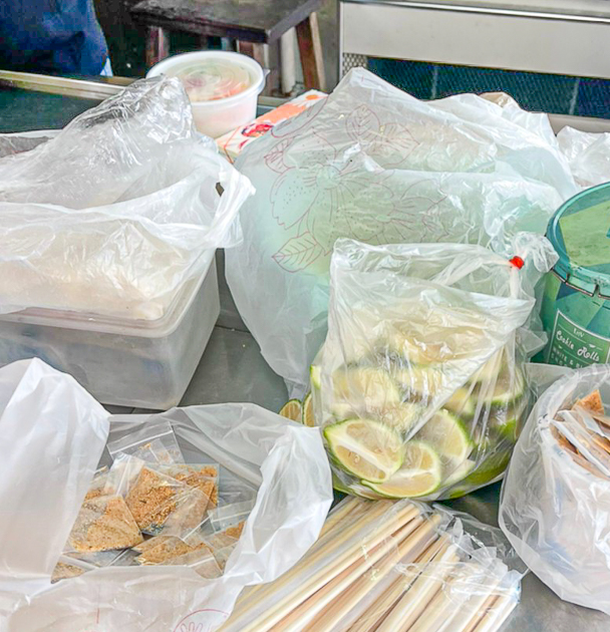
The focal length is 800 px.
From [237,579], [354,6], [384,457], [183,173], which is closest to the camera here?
[237,579]

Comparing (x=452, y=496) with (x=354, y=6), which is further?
(x=354, y=6)

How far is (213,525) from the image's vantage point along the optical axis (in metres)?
0.70

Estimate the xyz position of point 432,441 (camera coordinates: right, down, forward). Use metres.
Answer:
(0.11, 0.11, 0.67)

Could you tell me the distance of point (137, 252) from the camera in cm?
76

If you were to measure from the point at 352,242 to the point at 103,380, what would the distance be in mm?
292

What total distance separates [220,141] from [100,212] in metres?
0.37

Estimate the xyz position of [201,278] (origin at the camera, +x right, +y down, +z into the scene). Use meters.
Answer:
(-0.11, -0.04, 0.82)

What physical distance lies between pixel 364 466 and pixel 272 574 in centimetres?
14

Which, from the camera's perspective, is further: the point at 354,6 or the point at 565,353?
the point at 354,6

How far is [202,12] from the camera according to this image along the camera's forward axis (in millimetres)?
1886

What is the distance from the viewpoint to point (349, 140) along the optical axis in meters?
0.91

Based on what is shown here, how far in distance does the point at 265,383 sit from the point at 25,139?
0.41m

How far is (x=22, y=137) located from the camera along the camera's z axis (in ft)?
3.11

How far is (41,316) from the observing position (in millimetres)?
781

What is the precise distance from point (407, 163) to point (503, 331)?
0.99 feet

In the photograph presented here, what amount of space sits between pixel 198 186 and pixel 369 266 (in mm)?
200

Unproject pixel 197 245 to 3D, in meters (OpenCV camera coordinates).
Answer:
(-0.10, -0.07, 0.77)

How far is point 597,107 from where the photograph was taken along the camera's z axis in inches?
92.9

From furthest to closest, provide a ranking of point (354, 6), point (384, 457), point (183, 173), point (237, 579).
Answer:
point (354, 6), point (183, 173), point (384, 457), point (237, 579)

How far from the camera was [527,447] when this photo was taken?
0.64m

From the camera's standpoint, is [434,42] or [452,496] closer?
[452,496]

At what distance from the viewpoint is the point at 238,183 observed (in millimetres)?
789
